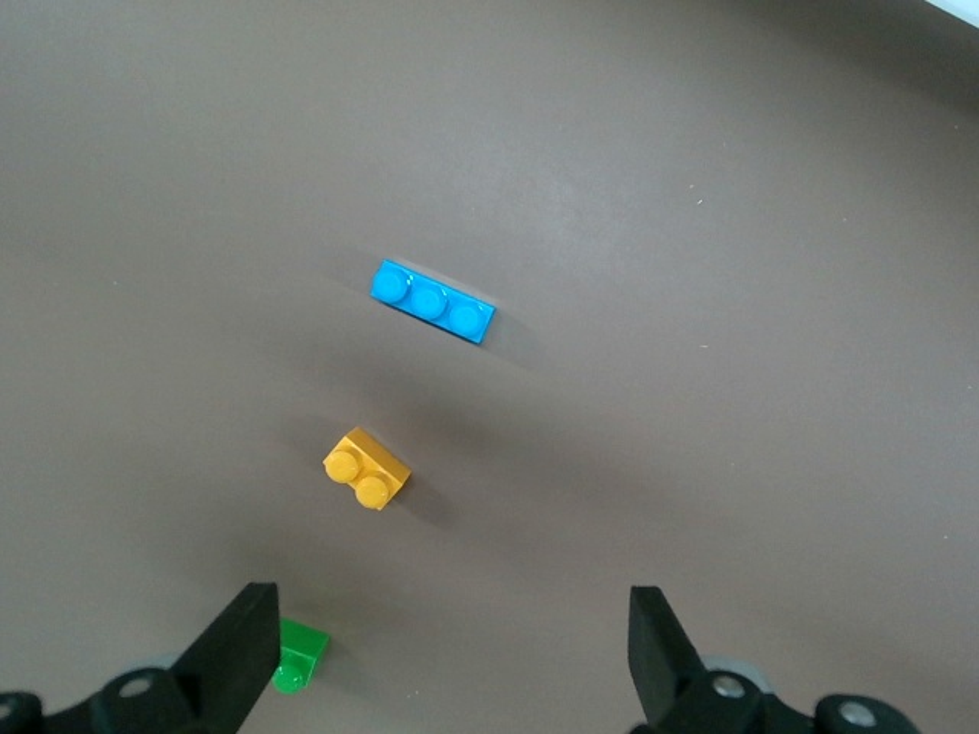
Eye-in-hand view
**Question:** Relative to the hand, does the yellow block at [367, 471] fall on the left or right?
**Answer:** That's left.

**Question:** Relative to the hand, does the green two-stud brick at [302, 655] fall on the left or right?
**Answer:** That's left.

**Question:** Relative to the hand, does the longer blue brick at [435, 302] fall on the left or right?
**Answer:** That's left.

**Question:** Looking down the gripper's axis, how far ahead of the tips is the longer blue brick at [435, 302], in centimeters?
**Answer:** Approx. 29.1 centimeters.

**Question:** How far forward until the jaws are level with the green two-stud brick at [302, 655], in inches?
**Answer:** Approximately 13.2 inches.

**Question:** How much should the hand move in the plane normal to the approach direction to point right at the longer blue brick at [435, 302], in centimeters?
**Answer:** Move the gripper 3.5 centimeters to the left and 9.1 centimeters up.

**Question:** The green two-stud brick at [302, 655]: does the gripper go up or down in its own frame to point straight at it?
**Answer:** Go down.

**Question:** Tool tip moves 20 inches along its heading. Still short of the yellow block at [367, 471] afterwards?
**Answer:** No

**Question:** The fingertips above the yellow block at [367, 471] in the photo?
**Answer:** No.

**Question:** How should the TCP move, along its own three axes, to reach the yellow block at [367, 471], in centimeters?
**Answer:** The TCP reaches the yellow block at [367, 471] after a tool-frame translation of 9.3 centimeters to the left, 4.5 centimeters down and 31.5 centimeters forward.

